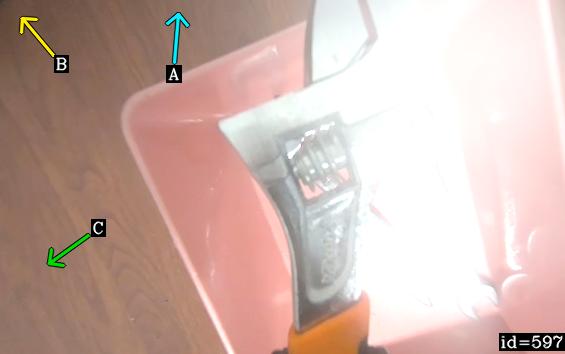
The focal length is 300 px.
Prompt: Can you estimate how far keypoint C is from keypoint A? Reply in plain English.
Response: Estimated: 0.206 metres.

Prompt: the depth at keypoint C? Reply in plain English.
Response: 0.266 metres.

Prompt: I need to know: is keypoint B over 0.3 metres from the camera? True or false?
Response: false

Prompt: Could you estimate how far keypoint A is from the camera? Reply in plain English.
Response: The depth is 0.199 metres.

